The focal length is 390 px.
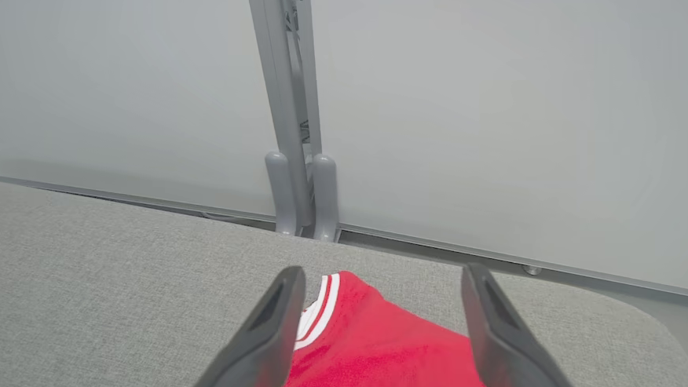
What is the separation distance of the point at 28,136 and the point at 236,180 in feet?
1.248

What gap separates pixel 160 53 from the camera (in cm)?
54.6

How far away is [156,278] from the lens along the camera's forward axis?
33.8cm

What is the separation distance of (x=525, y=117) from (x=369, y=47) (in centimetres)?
22.3

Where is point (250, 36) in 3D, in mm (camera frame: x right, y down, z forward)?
(-116, -199, 507)

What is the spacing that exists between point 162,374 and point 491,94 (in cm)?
45.8

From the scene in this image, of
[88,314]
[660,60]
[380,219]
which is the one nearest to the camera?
[88,314]

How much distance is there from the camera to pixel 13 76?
2.063 feet

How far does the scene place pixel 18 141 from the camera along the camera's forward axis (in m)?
0.737

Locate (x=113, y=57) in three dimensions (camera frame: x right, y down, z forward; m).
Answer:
(-0.319, -0.189, 0.566)

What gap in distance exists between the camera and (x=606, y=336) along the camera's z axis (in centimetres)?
31.6

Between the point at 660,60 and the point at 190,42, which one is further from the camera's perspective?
the point at 190,42

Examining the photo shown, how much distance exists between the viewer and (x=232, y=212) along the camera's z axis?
0.763 metres

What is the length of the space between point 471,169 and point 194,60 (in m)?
0.421

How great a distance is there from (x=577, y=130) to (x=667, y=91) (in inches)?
4.17

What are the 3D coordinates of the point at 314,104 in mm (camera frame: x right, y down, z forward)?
(-41, -127, 562)

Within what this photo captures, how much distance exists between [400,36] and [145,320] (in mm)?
393

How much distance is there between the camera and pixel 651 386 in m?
0.281

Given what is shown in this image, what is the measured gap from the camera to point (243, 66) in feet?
1.761

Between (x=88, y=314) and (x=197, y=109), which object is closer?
(x=88, y=314)

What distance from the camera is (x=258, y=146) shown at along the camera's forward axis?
0.631 meters

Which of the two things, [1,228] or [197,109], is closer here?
[1,228]

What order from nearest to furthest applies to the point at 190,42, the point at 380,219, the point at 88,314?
the point at 88,314, the point at 190,42, the point at 380,219
